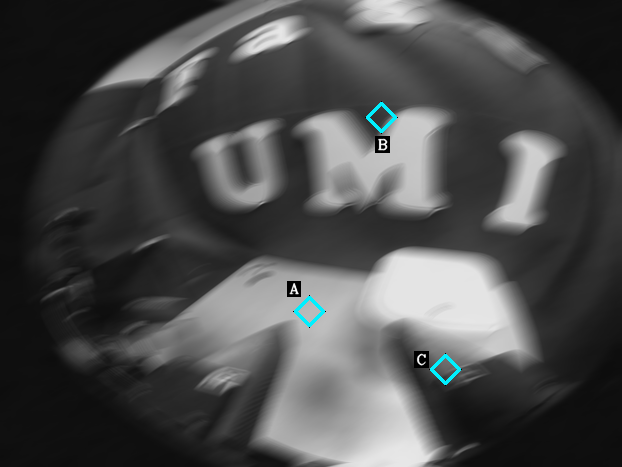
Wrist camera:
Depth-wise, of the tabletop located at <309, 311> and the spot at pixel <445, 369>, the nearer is the spot at pixel <445, 369>.
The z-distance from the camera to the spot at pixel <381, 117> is 39cm.
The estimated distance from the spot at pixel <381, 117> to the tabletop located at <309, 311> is 62cm.
